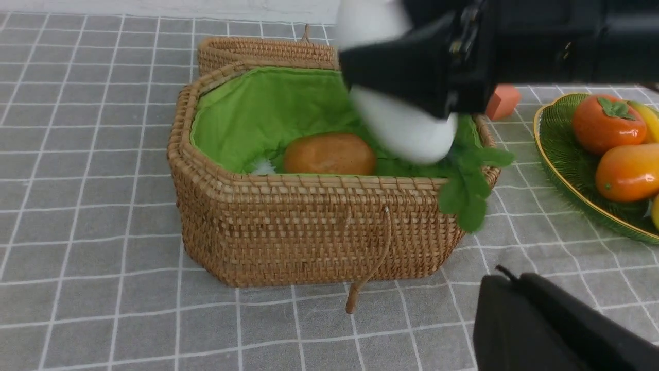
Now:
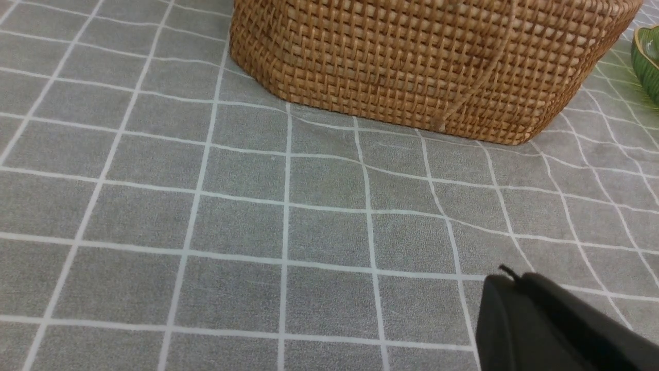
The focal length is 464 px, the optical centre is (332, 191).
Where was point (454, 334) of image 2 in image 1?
out of view
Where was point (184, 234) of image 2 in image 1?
out of view
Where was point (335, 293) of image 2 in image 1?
out of view
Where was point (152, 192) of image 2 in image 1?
out of view
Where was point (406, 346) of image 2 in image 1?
out of view
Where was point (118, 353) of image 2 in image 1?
out of view
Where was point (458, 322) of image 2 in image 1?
out of view
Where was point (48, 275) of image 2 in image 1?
out of view
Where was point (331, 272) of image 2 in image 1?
out of view
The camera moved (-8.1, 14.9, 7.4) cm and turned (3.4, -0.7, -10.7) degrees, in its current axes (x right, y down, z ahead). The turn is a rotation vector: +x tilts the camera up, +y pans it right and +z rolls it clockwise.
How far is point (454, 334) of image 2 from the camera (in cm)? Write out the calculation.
Same point in image 1: out of view, so can't triangulate
Depth by eye: about 23.7 cm
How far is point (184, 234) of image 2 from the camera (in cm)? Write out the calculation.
Same point in image 1: out of view, so can't triangulate
Depth by eye: about 23.7 cm
